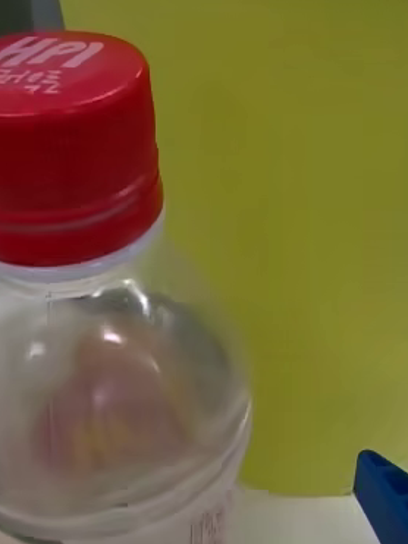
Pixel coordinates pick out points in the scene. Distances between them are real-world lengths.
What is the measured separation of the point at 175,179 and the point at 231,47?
42 millimetres

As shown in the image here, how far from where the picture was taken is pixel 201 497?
0.11m

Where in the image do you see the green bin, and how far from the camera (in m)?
[313, 128], 0.132 m

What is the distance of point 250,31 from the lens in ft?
0.39

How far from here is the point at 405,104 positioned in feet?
0.41

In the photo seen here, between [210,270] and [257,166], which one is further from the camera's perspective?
[210,270]

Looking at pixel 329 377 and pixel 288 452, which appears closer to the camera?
pixel 329 377

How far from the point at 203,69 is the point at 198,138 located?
0.058 ft

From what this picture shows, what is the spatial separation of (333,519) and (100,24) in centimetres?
21.4

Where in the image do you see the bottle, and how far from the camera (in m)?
(93, 420), 0.094 m

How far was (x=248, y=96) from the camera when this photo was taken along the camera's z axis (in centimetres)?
13.0

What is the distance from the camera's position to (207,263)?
17.2 centimetres

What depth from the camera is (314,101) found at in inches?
5.01

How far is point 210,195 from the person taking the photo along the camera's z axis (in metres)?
0.15

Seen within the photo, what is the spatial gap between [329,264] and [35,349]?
91mm

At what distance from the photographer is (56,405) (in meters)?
0.09

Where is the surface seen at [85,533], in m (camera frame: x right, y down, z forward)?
(-0.021, 0.047, 0.099)

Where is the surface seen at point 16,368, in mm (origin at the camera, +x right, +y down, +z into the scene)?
(-31, 16, 93)

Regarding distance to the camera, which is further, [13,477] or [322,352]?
[322,352]
